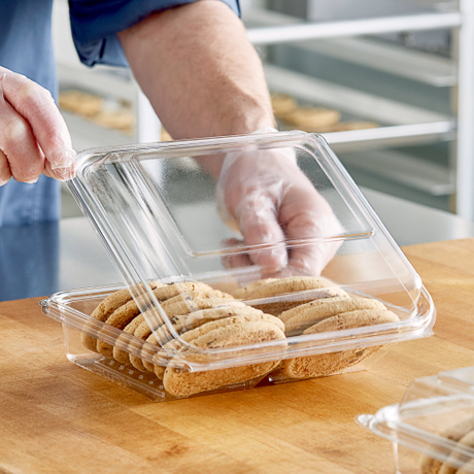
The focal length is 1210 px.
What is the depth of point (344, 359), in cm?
72.9
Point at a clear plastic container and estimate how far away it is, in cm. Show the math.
Location: (227, 256)
Endpoints: (41, 302), (421, 283)
Apparent span = √((421 - 41)² + (302 - 283)²) = 380 px
True span ≈ 23.5 cm
Depth = focal length × true span / apparent span = 1210 × 23.5 / 380 = 74.8 cm
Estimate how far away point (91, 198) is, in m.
0.732
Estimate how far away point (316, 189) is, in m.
0.792
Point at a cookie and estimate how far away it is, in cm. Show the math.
Location: (199, 333)
Endpoints: (154, 358), (270, 314)
Apparent span = √((270 - 154)² + (358 - 314)²) = 124 px
True span ≈ 6.9 cm
Depth = focal length × true span / apparent span = 1210 × 6.9 / 124 = 67.3 cm
